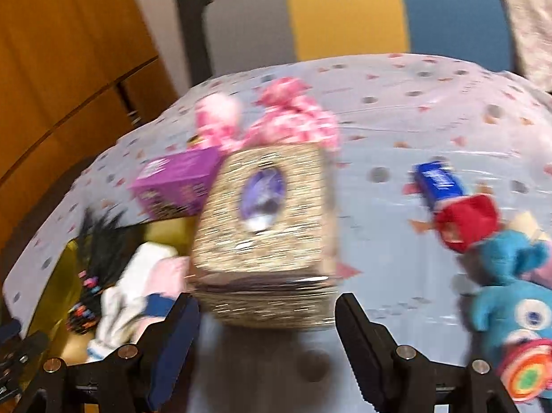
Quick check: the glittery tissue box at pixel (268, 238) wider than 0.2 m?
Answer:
no
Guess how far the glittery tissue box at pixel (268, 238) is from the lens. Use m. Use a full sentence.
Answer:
The glittery tissue box at pixel (268, 238) lies at roughly 0.197 m from the camera.
